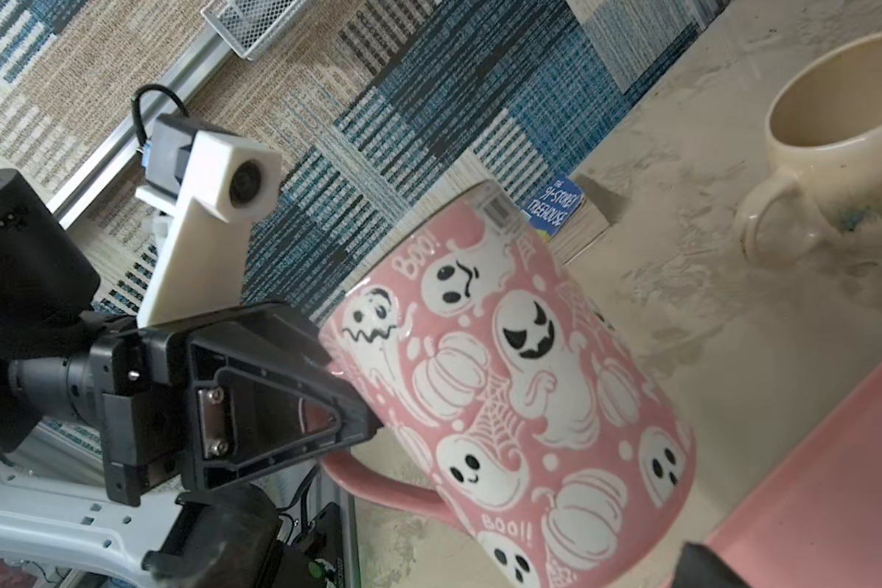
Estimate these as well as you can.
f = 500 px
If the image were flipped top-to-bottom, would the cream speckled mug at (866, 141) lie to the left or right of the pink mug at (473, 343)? Right
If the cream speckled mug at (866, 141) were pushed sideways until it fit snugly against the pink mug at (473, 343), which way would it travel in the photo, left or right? Left
